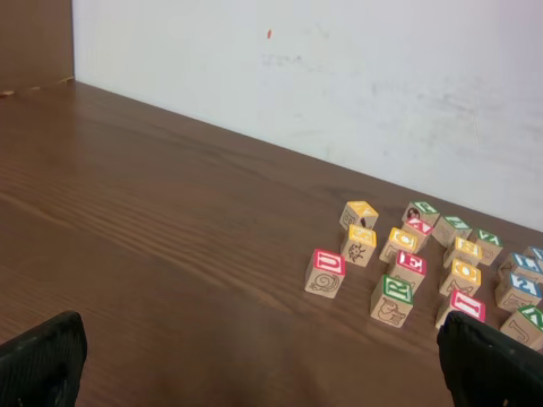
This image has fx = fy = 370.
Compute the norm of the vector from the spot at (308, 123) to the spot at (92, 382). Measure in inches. 19.0in
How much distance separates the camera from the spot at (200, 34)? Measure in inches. 23.1in
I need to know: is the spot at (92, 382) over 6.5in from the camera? Yes
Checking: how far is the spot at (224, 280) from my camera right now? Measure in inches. 13.2in
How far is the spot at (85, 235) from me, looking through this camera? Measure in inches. 13.4in
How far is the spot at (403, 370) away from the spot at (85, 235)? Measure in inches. 12.0in
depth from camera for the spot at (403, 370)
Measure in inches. 11.8in
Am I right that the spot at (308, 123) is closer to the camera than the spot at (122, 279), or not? No
